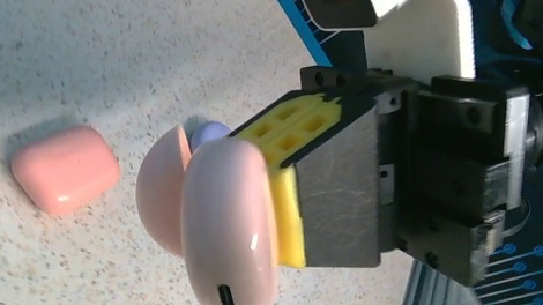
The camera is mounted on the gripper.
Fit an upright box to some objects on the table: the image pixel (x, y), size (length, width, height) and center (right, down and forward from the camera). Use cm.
pink rounded block: [61, 172], [5.3, 4.4, 2.1], [-12.3, 1.2, 27.2] cm

